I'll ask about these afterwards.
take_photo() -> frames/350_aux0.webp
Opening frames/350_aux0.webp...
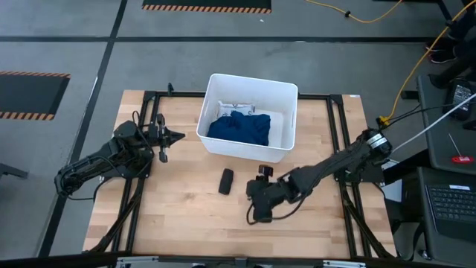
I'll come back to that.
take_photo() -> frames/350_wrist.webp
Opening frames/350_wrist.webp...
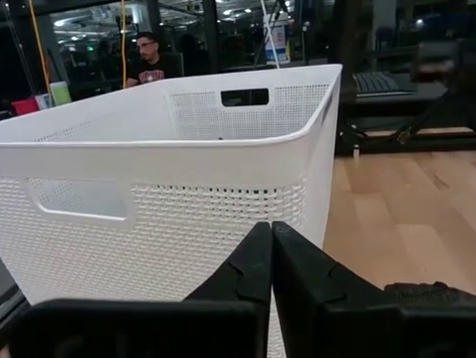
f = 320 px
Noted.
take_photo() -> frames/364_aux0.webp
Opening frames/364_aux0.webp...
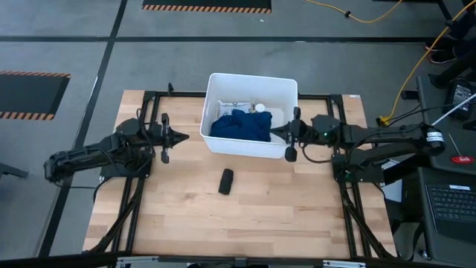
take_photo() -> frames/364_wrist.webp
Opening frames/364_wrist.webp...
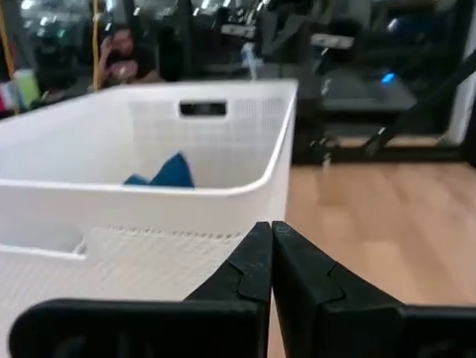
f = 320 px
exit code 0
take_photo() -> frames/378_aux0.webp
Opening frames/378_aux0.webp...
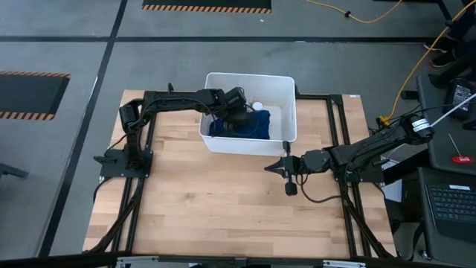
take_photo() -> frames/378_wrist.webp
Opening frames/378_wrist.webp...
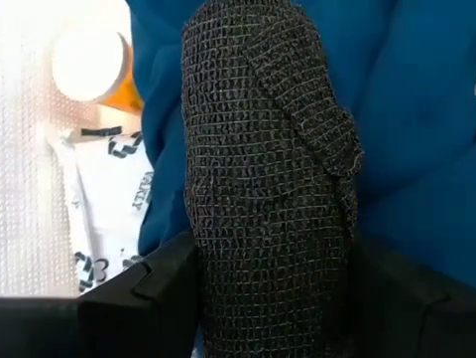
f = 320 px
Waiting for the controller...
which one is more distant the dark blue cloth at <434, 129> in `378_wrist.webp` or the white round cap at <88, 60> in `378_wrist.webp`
the white round cap
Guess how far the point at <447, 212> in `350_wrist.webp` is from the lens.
0.48 m
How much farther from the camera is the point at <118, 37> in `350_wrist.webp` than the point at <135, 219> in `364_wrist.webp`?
3.12 m
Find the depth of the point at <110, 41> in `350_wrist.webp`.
3.29 m
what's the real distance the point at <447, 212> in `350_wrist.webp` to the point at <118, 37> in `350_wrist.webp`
3.54 m
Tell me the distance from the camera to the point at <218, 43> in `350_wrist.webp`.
1.27 m
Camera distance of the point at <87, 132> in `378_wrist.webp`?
0.21 m
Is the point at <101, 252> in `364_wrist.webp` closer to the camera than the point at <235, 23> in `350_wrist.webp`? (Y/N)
Y
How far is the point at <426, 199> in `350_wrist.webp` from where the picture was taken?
0.52 m
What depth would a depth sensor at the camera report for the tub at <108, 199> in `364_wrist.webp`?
0.16 m
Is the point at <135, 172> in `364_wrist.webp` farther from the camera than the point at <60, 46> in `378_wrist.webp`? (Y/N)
Y
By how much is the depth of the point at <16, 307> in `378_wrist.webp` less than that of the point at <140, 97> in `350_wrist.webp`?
0.47 m
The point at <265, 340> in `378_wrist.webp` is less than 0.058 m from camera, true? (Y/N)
N
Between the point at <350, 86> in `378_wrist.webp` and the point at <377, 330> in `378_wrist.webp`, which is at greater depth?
the point at <350, 86> in `378_wrist.webp`
